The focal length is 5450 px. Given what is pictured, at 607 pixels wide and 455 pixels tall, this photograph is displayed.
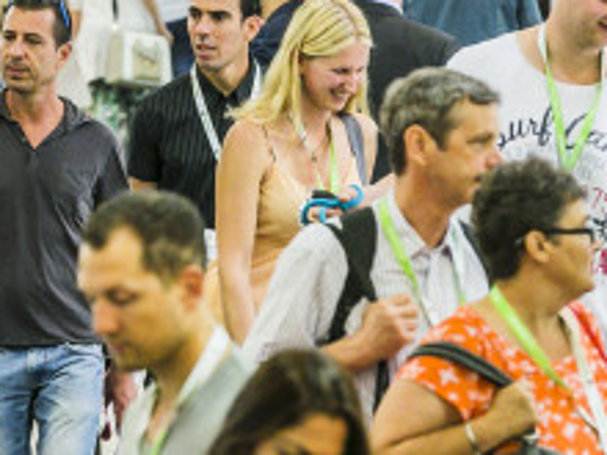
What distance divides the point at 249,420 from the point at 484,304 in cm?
186

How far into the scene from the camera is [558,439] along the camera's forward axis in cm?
876

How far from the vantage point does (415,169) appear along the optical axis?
9.70 m

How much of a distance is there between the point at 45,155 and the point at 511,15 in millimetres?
8844

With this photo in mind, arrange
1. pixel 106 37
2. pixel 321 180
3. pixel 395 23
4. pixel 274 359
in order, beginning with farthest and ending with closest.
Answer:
pixel 106 37 → pixel 395 23 → pixel 321 180 → pixel 274 359

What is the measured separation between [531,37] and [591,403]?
361 centimetres

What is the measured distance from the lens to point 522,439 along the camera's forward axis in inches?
341

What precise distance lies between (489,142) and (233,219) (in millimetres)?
2154

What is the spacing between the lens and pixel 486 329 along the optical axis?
28.6 ft

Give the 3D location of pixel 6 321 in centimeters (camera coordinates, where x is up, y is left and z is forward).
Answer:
(-23, 74, 1356)

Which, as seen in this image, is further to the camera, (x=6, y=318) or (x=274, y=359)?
(x=6, y=318)

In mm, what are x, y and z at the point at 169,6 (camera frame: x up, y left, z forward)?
(1162, 704, 28674)

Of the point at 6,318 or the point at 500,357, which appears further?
the point at 6,318

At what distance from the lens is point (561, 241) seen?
8.74m

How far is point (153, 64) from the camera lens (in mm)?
27038

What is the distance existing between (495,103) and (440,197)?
0.65 ft

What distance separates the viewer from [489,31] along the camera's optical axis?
22.1 m

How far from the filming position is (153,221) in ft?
25.1

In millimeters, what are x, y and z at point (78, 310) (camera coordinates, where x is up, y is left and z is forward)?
(-207, 563, 13654)

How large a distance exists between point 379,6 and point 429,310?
8355 mm

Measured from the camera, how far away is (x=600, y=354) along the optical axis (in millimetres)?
9263

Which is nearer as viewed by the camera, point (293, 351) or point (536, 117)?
point (293, 351)

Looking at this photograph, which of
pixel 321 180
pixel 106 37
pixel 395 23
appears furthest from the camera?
pixel 106 37
